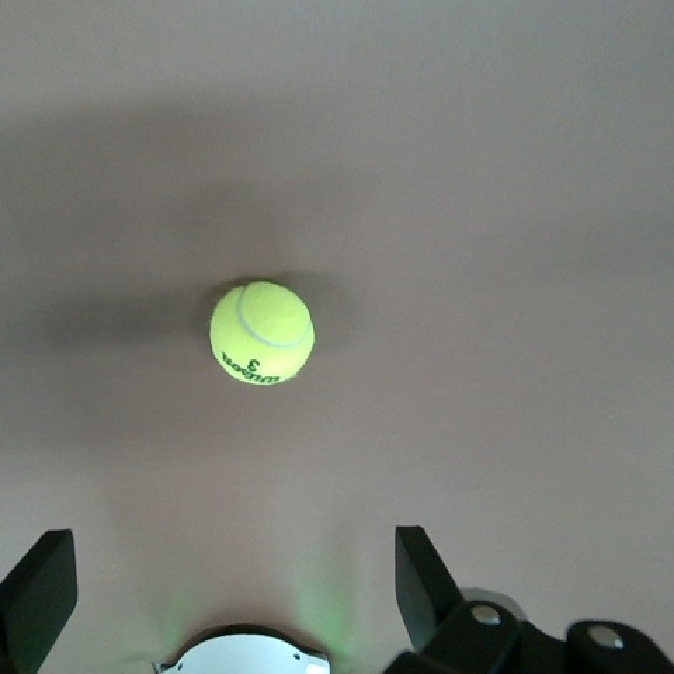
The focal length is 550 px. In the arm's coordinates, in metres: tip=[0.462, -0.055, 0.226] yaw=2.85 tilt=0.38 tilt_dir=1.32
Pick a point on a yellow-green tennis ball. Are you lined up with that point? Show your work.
Yellow-green tennis ball: pixel (260, 330)
Going straight down, the gripper lands at: (245, 294)
Offset right in the picture ≈ 0.009 m
Offset up in the picture ≈ -0.015 m
Picture right, in the arm's axes = (cos(yaw), sin(yaw)) = (cos(2.85), sin(2.85)) = (-0.958, 0.287)
Picture up, in the arm's axes = (-sin(yaw), cos(yaw)) = (-0.287, -0.958)
Move = offset right · picture right + offset up · picture up = 0.009 · (-0.958, 0.287) + (-0.015) · (-0.287, -0.958) = (-0.004, 0.017) m
Goal = tip + move = (0.462, -0.055) + (-0.004, 0.017) = (0.458, -0.038) m
Distance to move = √((-0.004)² + 0.017²) = 0.017 m
Lined up (within 0.02 m)? 0.017 < 0.02, so yes
